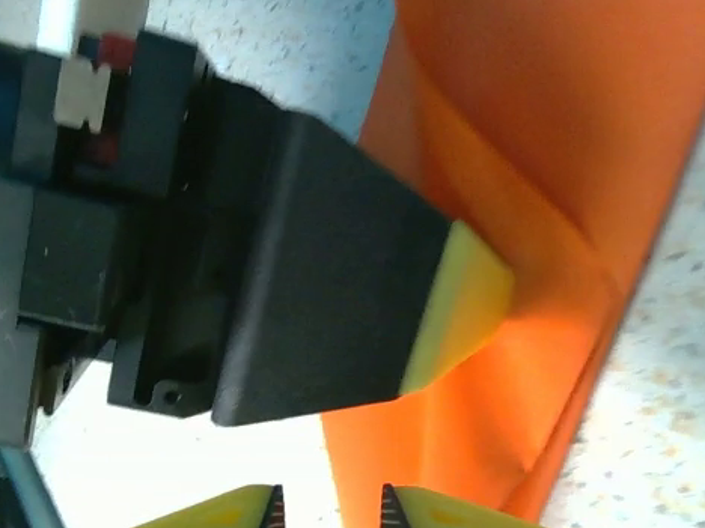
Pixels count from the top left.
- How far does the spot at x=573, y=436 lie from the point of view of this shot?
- It's 13.2 cm away.
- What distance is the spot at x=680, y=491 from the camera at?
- About 11.7 cm from the camera.
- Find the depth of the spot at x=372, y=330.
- Roughly 10.9 cm.
